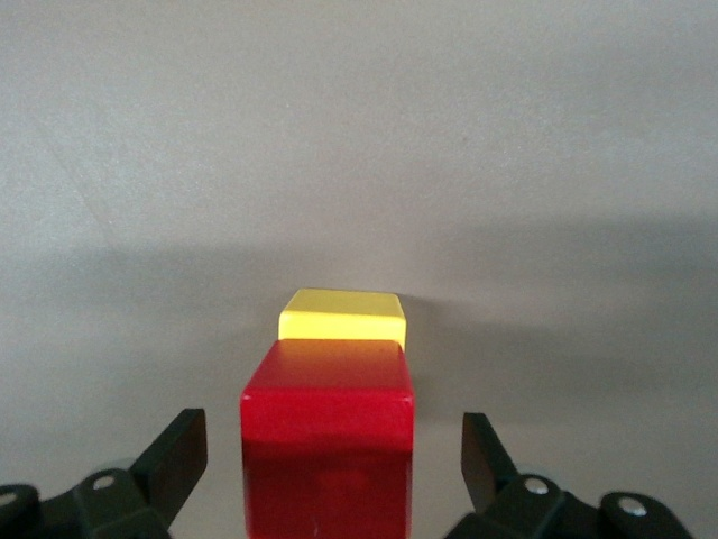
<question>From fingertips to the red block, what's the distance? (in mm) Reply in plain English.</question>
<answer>The gap is 44 millimeters.</answer>
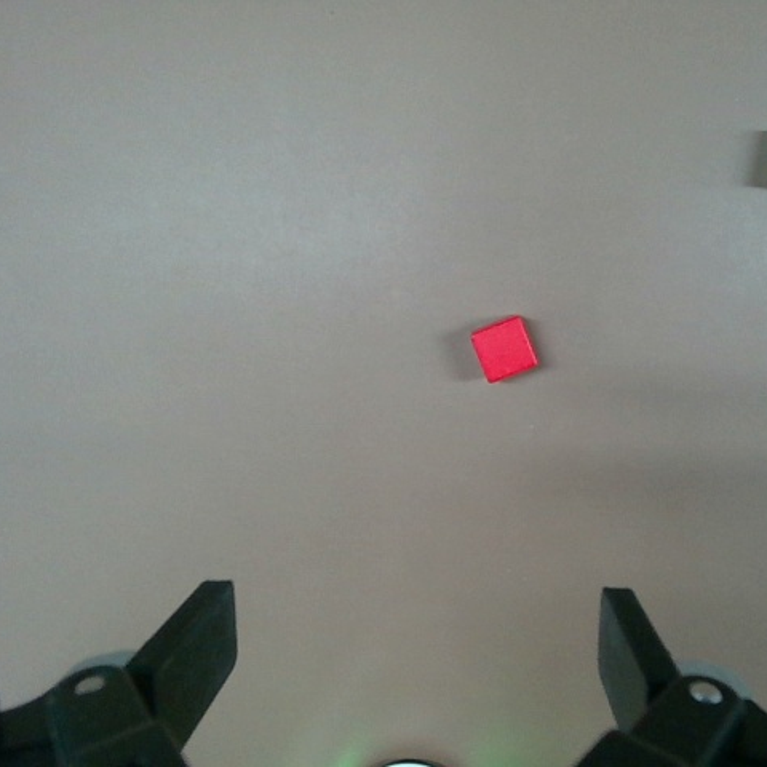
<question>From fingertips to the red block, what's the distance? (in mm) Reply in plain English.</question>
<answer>The gap is 430 millimeters.</answer>
